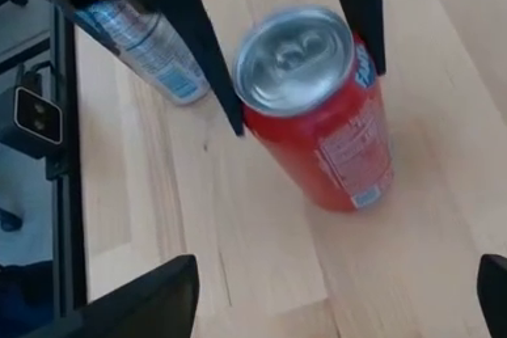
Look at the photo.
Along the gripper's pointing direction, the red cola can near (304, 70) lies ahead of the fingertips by 9.1 cm.
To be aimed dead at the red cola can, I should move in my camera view up.
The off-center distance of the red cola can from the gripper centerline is 0.9 cm to the left.
